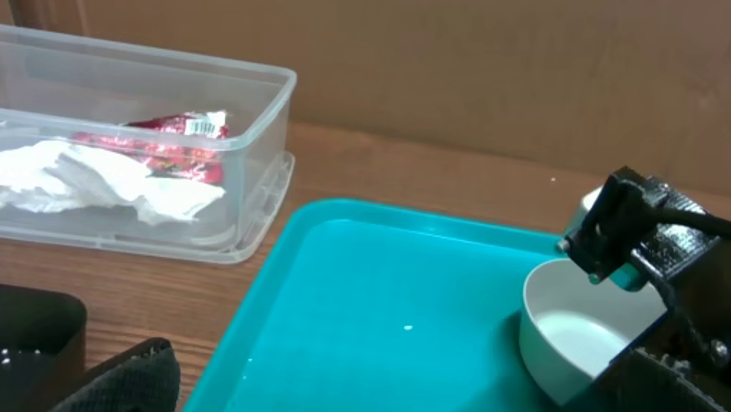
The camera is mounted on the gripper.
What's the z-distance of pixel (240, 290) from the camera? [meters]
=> 0.347 meters
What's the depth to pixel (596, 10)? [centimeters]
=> 49.5 centimeters
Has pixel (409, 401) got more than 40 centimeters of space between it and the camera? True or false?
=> False
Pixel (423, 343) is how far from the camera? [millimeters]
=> 316 millimeters
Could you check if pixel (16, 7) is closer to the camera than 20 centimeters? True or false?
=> False
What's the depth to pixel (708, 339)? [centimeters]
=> 16.4 centimeters
